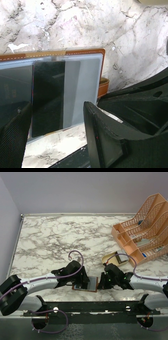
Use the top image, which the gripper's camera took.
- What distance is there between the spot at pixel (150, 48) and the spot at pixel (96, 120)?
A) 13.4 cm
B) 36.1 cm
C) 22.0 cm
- C
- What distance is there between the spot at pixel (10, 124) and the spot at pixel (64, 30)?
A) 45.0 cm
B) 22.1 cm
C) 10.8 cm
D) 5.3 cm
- C
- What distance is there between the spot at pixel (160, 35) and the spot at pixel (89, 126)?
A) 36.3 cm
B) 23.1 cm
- B
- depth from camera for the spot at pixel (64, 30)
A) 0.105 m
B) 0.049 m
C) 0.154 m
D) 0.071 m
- C
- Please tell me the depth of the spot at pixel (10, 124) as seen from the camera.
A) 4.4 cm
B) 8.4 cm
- B
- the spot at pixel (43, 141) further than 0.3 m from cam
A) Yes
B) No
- B
